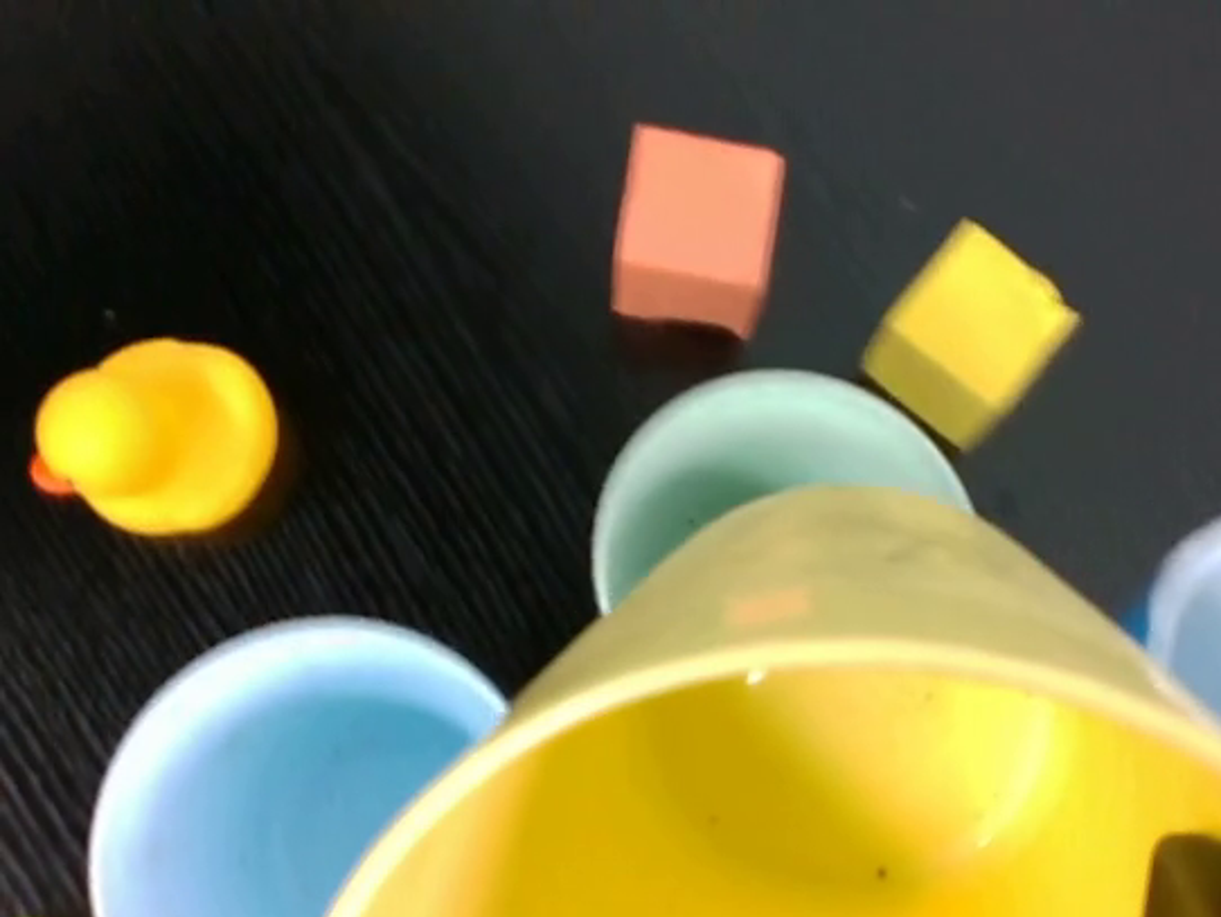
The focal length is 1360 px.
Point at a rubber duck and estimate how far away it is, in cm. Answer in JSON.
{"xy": [163, 433], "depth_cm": 31.0}
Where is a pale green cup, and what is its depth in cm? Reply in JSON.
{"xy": [744, 438], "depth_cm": 30.2}
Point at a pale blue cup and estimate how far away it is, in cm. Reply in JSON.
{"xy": [273, 760], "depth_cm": 28.5}
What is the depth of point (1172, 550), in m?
0.36
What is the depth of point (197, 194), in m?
0.35
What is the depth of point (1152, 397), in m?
0.37
